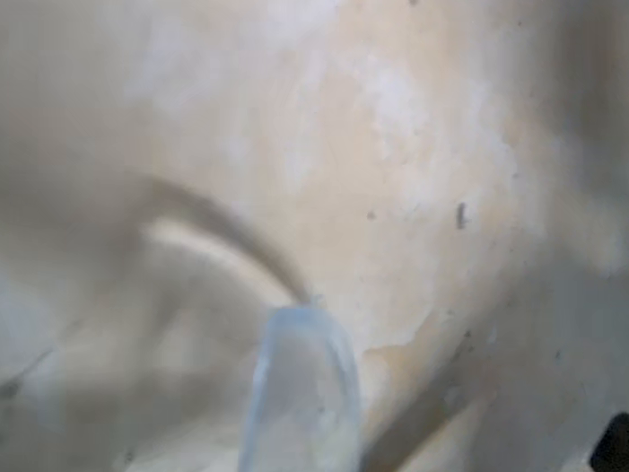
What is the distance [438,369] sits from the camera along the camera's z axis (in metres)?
0.141

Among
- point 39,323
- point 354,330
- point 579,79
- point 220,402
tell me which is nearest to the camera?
point 39,323

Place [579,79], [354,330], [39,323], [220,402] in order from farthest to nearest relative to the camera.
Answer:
[579,79], [354,330], [220,402], [39,323]

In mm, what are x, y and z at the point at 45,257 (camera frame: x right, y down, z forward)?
(-36, 3, 76)

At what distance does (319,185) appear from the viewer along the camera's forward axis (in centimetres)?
10.8

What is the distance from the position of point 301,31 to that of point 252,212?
29 mm

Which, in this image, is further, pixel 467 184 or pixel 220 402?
pixel 467 184

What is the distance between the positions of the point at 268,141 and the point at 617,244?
14.5cm

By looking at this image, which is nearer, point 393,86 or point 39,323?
point 39,323

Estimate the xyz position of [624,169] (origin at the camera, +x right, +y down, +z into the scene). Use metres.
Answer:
(0.094, -0.019, 0.193)

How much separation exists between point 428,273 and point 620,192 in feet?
0.312

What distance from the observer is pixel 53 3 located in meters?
0.074

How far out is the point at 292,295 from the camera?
0.351 feet

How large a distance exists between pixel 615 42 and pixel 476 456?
11.4cm

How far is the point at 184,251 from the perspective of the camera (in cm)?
9.1

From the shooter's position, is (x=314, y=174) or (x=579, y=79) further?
(x=579, y=79)

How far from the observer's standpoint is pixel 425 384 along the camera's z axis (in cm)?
13.8

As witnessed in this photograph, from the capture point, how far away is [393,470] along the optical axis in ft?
0.442

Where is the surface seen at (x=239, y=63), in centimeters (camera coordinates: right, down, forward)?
(-1.2, -2.5, 9.3)

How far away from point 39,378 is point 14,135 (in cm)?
3.0

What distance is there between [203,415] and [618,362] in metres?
0.169

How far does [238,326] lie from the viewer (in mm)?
99

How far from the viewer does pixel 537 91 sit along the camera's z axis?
15.3 cm
